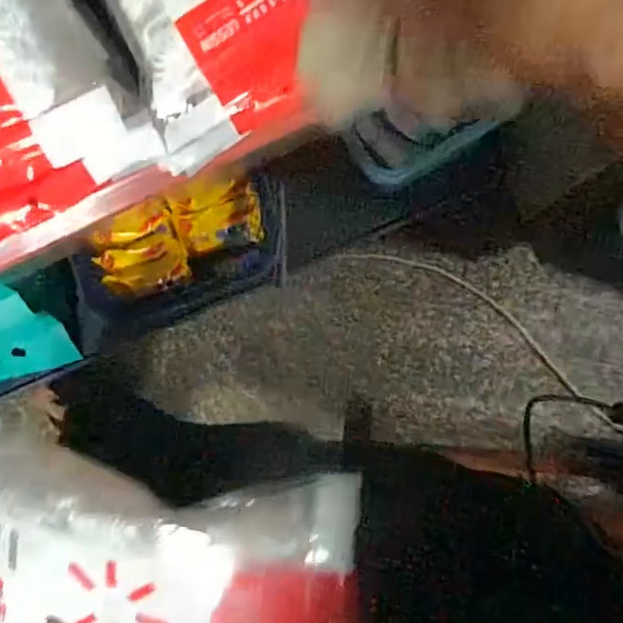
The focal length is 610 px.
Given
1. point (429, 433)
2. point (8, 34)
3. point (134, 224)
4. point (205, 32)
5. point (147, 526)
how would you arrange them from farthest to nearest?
point (429, 433) → point (134, 224) → point (205, 32) → point (8, 34) → point (147, 526)

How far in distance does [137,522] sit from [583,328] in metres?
0.74

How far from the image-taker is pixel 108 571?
0.32 m

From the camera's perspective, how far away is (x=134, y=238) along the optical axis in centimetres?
75.2

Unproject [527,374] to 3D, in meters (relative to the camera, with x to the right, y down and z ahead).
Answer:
(0.303, 0.090, 0.896)

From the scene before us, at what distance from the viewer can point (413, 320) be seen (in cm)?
90.9

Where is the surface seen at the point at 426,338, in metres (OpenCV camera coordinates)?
(0.165, 0.040, 0.907)

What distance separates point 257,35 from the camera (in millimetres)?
399

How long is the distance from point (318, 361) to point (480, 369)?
0.766ft

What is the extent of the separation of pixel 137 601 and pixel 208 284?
0.51 meters

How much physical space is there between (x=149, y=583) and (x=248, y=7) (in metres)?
0.35

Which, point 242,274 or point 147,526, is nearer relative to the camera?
point 147,526

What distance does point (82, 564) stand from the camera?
326 millimetres

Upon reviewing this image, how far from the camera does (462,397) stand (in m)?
0.90

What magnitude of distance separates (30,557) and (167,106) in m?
0.30

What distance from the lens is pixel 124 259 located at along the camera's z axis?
0.75 meters

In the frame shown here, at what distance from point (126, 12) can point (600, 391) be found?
30.92 inches

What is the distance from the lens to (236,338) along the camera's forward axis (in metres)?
0.93

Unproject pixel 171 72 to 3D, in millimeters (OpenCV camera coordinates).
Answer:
(-95, -161, 406)

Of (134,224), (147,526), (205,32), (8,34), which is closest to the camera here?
(147,526)

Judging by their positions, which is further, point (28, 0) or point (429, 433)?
point (429, 433)

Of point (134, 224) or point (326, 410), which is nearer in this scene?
point (134, 224)

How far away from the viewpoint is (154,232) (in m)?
0.76
